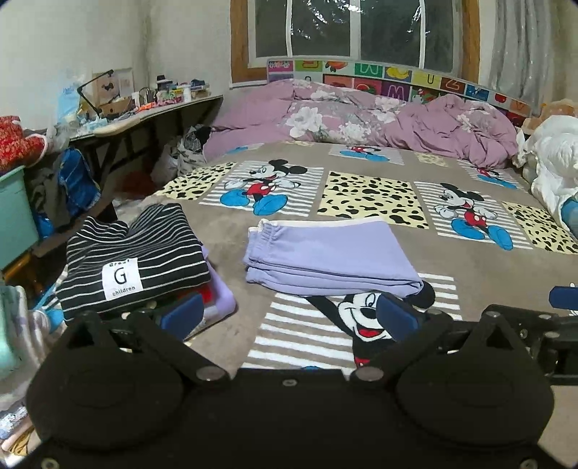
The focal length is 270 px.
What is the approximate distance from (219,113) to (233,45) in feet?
1.54

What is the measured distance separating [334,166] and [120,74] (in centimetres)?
156.4

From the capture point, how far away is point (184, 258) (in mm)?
285

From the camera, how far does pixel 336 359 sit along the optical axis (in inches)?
11.94

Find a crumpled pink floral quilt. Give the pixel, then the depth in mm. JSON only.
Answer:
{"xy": [361, 119], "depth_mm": 1154}

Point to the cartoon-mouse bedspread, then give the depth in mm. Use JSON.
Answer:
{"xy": [361, 173], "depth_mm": 830}

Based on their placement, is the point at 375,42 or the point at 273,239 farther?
the point at 375,42

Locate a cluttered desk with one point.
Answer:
[145,108]

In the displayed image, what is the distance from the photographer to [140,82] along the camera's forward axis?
1.49m

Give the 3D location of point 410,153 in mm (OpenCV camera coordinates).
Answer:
(518, -343, 1052)

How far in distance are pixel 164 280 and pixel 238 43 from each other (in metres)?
1.64

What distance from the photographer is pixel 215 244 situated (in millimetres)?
510

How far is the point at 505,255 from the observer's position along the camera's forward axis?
0.46 meters

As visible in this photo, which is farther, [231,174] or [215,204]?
[231,174]

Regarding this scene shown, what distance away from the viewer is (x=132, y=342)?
7.4 centimetres

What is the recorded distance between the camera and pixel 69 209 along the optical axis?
76.3 cm

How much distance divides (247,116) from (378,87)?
0.75 meters

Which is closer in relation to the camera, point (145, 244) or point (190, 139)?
point (145, 244)

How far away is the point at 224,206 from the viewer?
646mm

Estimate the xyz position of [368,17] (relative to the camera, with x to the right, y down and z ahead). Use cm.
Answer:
(43.6, -120.8, 110.4)
